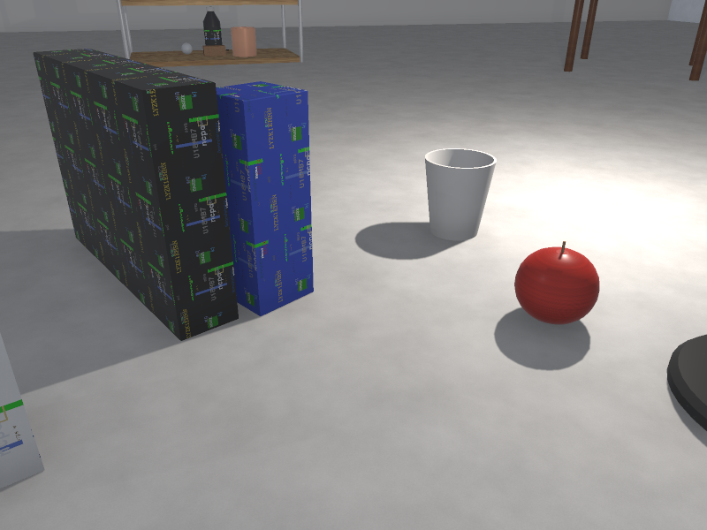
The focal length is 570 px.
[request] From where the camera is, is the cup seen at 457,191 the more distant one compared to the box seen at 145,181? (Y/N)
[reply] Y
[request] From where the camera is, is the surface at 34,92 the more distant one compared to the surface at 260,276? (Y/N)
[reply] Y
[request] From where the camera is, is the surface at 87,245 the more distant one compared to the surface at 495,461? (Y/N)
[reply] Y
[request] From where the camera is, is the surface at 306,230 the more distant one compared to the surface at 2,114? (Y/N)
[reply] N
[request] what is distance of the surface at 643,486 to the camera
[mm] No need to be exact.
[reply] About 362 mm
